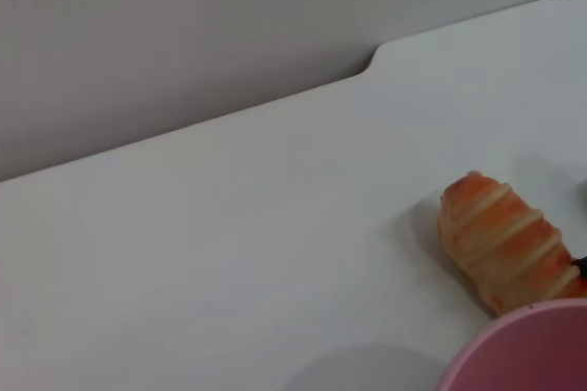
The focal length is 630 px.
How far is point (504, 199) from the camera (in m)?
0.351
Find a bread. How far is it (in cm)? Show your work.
Pixel: (504, 243)
Endpoints: (467, 279), (546, 219)
Apparent size = sqrt((546 - 467)**2 + (279 - 219)**2) = 99 px
True size ~ 5.1 cm
Distance from the camera = focal length * true size / apparent size = 630 * 5.1 / 99 = 32.5 cm
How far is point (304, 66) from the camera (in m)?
0.468
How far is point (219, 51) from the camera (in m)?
0.400
